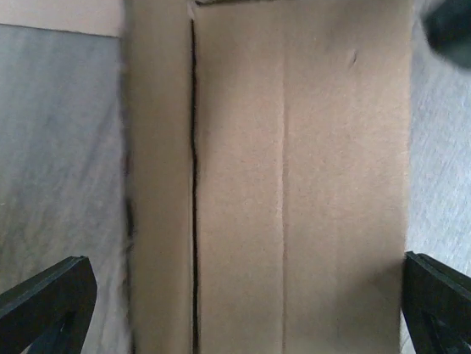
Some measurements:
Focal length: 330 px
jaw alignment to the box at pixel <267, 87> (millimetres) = 6 to the right and 50 up
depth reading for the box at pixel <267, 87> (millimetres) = 91
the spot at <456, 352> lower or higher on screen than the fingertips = lower
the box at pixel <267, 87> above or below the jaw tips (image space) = above
